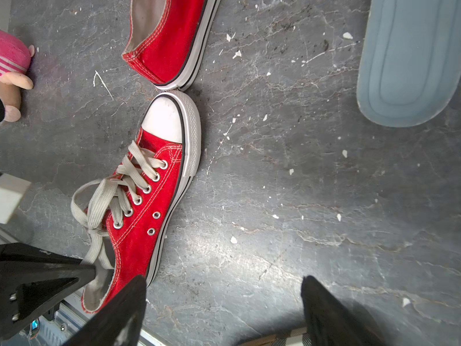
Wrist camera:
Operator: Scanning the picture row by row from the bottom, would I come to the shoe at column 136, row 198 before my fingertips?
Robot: No.
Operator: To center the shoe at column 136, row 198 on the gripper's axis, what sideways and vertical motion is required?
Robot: Shift 103 mm left and 33 mm down.
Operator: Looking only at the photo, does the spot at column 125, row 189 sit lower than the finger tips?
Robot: No.
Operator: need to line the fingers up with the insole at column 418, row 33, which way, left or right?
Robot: It's right for the insole at column 418, row 33.
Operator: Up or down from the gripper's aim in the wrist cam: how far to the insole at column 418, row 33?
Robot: Looks like 114 mm up.
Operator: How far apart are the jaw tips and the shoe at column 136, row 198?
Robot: 160 mm from the fingertips.
